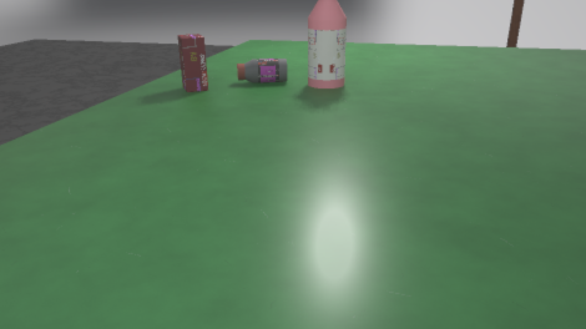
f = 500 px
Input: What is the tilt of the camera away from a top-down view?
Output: Approximately 68 deg.
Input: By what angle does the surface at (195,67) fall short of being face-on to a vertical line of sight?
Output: Approximately 90 deg.
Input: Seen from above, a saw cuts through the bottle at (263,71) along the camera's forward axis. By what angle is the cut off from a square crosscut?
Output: Approximately 8 deg.
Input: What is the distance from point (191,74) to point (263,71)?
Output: Approximately 0.131 metres.
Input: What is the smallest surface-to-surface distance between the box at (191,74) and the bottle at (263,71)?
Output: Approximately 0.060 metres.
